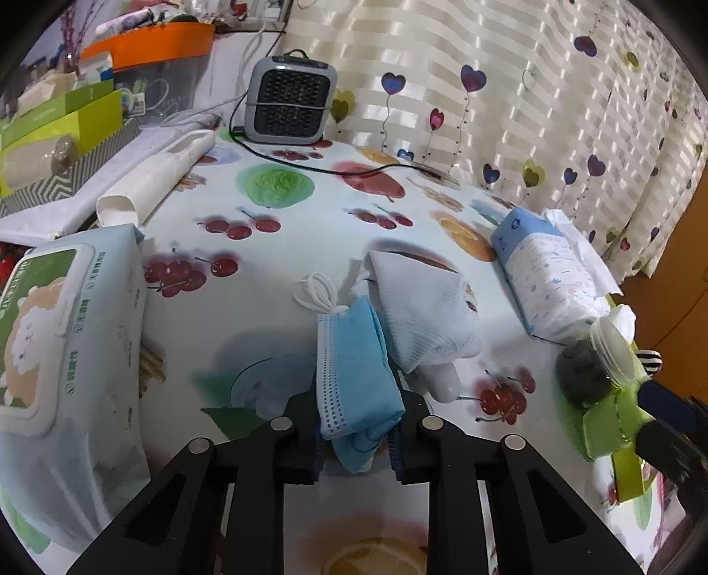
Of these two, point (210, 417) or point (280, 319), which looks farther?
point (280, 319)

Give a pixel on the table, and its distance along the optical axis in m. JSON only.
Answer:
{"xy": [275, 309], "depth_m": 0.163}

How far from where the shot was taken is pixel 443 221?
0.302 meters

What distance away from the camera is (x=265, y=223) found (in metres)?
0.213

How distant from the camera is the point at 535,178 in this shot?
547mm

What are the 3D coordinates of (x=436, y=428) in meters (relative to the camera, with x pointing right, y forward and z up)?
(0.025, 0.075, -0.039)

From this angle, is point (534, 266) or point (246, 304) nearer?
point (246, 304)

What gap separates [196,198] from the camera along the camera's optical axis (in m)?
0.213

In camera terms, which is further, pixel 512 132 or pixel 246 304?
pixel 512 132

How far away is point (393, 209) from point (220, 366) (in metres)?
0.233

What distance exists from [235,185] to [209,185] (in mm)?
28

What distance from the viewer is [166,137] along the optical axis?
30.8cm

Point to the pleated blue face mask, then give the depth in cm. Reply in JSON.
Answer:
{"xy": [354, 376], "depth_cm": 9.2}

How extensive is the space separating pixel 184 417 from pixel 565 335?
1.012 ft

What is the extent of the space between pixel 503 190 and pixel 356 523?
723mm

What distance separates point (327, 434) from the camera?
79 mm

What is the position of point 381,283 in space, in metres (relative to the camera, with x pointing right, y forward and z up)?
(0.015, 0.149, 0.010)

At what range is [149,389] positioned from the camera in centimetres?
10.8

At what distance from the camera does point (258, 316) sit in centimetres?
15.6
